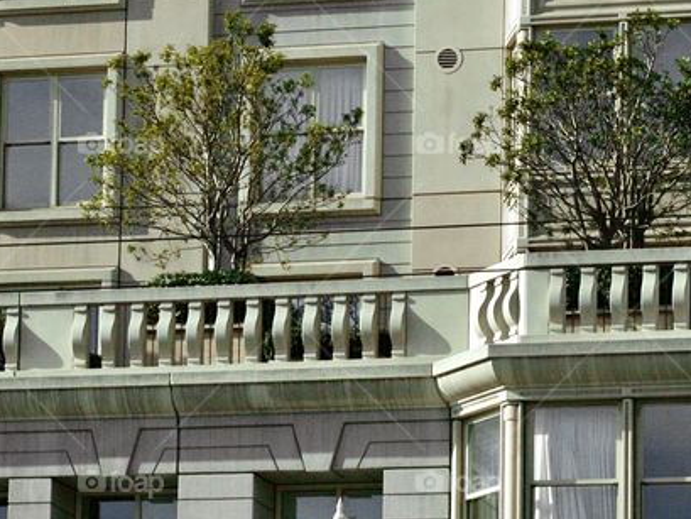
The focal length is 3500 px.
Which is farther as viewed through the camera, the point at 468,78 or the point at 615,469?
the point at 468,78

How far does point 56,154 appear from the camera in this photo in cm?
5228

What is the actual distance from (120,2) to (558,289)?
1213cm

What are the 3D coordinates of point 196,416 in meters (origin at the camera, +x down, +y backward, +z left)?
(2.00, -44.61, 1.89)

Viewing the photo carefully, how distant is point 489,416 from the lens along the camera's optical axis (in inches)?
1705

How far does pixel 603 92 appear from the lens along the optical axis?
46240 mm

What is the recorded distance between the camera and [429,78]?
51.3 m

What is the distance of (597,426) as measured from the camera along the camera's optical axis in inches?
1671

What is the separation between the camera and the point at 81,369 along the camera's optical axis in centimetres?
4501

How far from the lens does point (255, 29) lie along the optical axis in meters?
50.7

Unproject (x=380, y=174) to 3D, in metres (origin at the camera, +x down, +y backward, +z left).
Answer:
(-1.23, -50.92, -0.52)

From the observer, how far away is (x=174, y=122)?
48349mm

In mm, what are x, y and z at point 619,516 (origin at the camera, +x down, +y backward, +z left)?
(3076, -41953, -3279)

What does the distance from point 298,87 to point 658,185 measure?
6.83 meters

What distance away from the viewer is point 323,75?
170ft

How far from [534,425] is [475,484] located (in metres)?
1.26

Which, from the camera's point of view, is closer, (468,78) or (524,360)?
(524,360)

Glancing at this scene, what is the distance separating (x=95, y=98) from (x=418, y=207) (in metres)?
5.39

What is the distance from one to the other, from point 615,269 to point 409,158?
8579 millimetres

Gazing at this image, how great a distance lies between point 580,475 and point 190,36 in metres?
12.5
